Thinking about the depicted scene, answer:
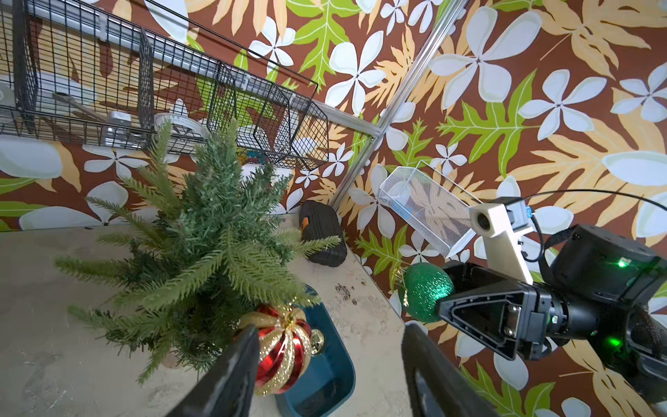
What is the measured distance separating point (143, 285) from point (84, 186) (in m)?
0.393

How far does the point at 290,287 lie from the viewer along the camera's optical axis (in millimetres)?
190

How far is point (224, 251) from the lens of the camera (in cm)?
22.4

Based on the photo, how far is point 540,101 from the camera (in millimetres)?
570

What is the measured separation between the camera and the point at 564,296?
0.258 m

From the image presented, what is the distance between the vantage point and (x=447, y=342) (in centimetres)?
74.0

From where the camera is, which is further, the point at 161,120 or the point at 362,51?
the point at 362,51

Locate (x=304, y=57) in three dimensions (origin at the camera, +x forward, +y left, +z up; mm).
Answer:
(537, 64, 321)

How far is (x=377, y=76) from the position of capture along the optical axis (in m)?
0.708

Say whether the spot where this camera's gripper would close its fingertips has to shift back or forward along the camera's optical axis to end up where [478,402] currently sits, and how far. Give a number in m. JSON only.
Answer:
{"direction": "back", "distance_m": 0.037}

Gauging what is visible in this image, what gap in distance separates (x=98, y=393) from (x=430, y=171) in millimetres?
863

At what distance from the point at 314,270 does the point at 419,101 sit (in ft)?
2.064

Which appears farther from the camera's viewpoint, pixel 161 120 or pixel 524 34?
pixel 524 34

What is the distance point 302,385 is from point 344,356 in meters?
0.100

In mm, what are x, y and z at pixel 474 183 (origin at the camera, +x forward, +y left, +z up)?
(672, -410, 61)

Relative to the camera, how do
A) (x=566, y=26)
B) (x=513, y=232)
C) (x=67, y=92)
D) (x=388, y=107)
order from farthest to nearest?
(x=388, y=107)
(x=566, y=26)
(x=67, y=92)
(x=513, y=232)

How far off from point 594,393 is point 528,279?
568mm

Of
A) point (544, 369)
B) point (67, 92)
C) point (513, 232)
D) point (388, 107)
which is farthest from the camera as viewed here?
point (388, 107)

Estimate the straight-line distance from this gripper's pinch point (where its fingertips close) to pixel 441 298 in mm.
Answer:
174

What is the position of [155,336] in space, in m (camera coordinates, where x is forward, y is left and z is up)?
(0.253, 0.192, -0.132)

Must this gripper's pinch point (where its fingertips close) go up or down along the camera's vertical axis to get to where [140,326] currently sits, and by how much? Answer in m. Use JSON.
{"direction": "down", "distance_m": 0.058}

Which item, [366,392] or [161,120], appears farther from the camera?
[366,392]

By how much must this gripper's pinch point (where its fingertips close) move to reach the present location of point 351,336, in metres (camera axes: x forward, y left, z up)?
(0.536, -0.052, -0.279)

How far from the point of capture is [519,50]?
0.597 metres

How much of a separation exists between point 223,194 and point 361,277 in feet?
2.165

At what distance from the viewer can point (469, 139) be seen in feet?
2.227

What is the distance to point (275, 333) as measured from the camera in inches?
7.87
